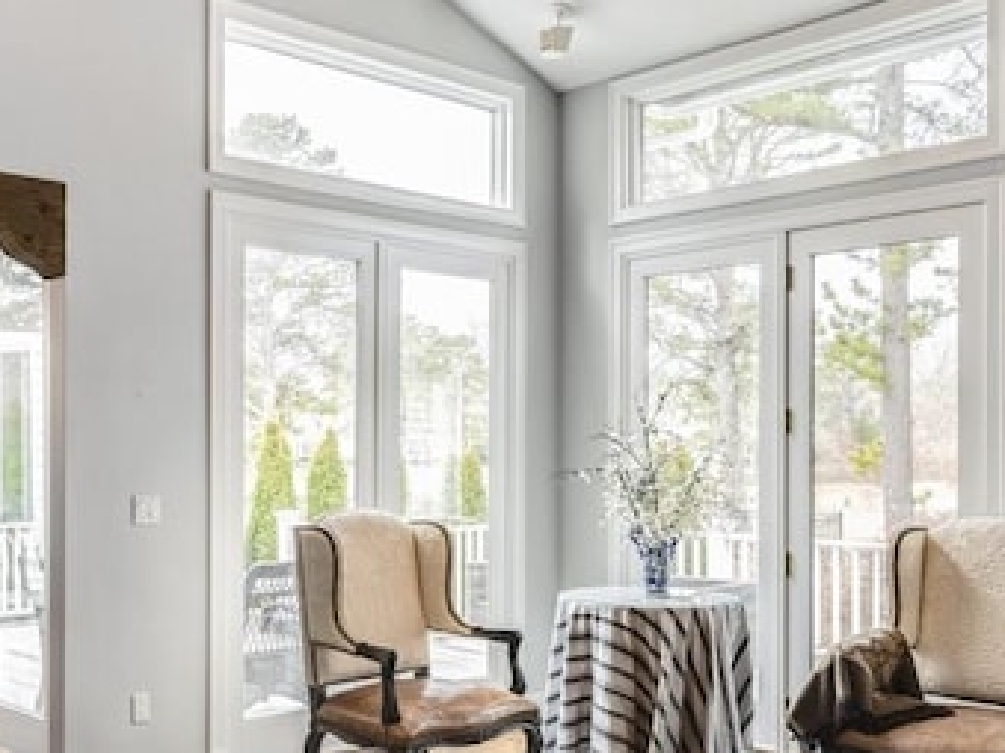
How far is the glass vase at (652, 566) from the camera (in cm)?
478.1
